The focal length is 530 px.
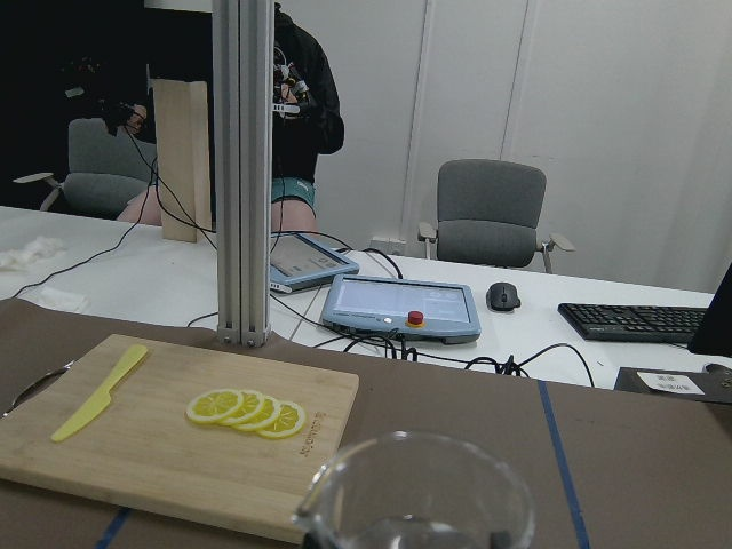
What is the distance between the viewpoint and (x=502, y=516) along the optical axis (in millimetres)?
228

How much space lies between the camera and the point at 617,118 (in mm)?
2368

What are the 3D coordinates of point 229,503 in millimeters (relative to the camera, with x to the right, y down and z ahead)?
(-118, 197, 450)

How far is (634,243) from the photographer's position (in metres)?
2.57

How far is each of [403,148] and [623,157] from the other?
1.01 meters

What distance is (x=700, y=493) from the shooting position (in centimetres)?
53.0

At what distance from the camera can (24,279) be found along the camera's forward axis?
109.3 centimetres

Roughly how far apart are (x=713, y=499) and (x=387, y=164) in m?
2.18

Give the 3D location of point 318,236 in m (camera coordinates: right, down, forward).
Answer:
(-0.129, -0.097, 1.399)

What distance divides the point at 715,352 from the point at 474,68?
1908 mm

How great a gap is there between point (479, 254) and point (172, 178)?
1.26 meters

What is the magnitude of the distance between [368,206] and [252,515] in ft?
7.46

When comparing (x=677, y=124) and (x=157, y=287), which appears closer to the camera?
(x=157, y=287)

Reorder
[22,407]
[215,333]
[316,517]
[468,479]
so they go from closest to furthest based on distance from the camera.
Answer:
[316,517]
[468,479]
[22,407]
[215,333]

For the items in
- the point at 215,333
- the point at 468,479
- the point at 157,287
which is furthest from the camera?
the point at 157,287

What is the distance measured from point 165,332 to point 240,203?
0.735 feet

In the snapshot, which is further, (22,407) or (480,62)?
(480,62)

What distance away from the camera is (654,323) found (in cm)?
109.3

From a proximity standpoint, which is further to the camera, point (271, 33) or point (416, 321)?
point (416, 321)

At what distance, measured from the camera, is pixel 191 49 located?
1197 millimetres

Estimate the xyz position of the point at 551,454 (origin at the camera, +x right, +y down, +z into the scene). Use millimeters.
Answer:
(198, 196, 568)

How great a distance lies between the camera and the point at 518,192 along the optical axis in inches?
85.11

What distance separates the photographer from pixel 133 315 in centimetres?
99.2
